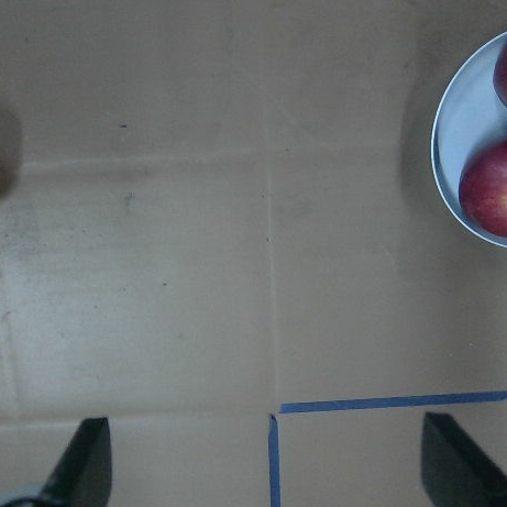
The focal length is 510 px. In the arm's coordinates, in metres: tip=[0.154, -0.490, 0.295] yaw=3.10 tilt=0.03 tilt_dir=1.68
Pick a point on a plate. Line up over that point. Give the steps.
Plate: at (473, 119)
Going straight down, the gripper lands at: (240, 264)
Offset right in the picture: about 0.196 m
Offset up in the picture: about 0.121 m
Picture right, in the arm's axes = (cos(yaw), sin(yaw)) = (cos(3.10), sin(3.10)) = (-0.999, 0.042)
Picture up, in the arm's axes = (-sin(yaw), cos(yaw)) = (-0.042, -0.999)
Move = offset right * picture right + offset up * picture up = 0.196 * (-0.999, 0.042) + 0.121 * (-0.042, -0.999) = (-0.201, -0.113) m
Target = tip + move = (0.154, -0.490) + (-0.201, -0.113) = (-0.047, -0.603) m
Distance to move = sqrt((-0.201)^2 + (-0.113)^2) = 0.231 m
Already lined up (within 0.02 m)? 0.231 >= 0.02, so no
